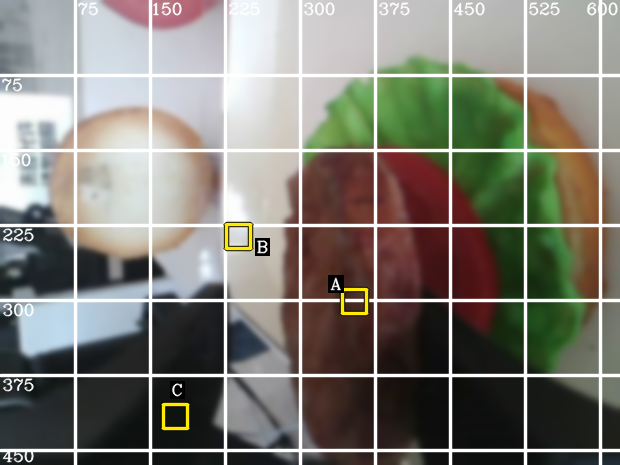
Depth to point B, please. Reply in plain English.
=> Point B has a depth from the camera of 275 mm.
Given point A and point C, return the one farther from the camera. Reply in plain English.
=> Of point A and point C, the one with the larger depth is point A.
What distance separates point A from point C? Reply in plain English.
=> The real-world distance between point A and point C is approximately 45 mm.
